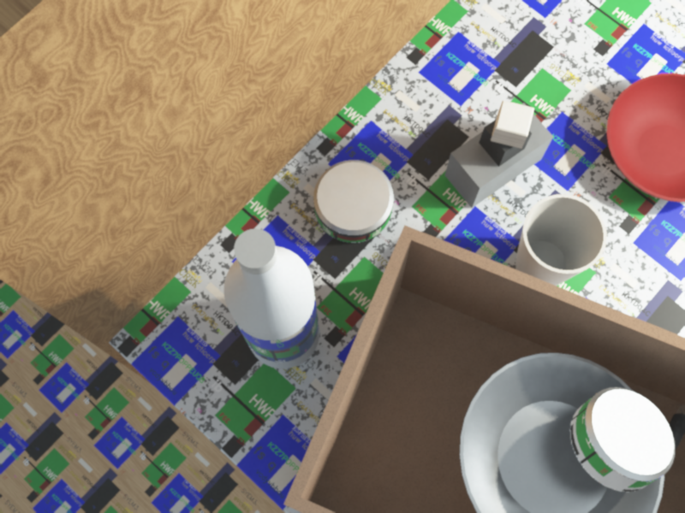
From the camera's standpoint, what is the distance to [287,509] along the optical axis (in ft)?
2.881

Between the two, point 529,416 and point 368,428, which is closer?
point 529,416

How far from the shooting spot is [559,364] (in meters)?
0.807

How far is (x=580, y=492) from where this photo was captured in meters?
0.789

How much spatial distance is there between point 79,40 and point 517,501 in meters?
0.528

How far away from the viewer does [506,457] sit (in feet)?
2.592

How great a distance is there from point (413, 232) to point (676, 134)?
39.1 cm

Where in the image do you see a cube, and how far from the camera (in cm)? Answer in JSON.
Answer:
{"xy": [512, 124], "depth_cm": 85.3}

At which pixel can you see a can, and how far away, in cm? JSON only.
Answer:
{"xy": [353, 201], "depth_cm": 93.4}

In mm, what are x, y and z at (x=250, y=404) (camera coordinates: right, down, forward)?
(-95, 153, 908)

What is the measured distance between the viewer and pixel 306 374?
3.007 feet

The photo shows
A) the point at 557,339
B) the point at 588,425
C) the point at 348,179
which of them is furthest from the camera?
the point at 348,179

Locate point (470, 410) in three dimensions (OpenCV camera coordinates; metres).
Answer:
(0.113, 0.136, 0.778)

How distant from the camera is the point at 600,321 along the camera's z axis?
2.528ft

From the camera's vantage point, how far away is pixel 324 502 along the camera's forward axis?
0.877 metres

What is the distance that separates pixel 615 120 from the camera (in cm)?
97.0

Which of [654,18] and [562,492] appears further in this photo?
[654,18]

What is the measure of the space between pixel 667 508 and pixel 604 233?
11.06 inches

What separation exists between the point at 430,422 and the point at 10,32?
0.577 m
